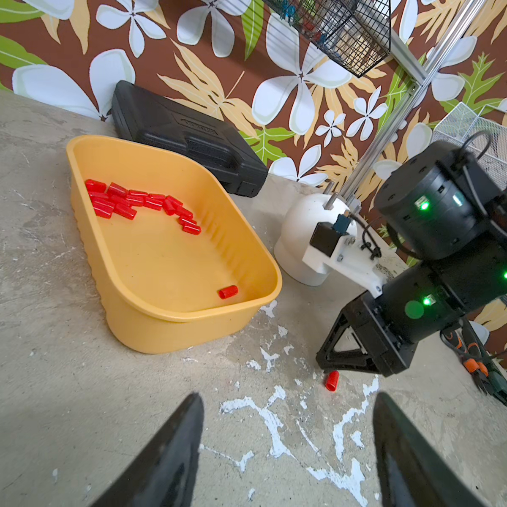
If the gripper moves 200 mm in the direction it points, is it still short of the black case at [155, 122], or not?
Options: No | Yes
Yes
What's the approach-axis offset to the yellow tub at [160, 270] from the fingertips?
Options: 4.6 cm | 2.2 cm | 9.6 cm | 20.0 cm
20.0 cm
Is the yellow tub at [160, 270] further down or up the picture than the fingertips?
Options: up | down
up
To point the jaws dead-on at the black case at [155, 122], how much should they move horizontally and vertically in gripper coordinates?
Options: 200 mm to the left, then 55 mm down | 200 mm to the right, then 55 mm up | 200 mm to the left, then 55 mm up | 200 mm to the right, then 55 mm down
200 mm to the left, then 55 mm up
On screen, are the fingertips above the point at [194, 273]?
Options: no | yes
no
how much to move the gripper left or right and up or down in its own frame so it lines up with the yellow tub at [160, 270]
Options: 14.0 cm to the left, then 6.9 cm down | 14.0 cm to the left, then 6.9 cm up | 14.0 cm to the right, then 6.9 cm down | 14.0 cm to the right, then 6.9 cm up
14.0 cm to the left, then 6.9 cm down
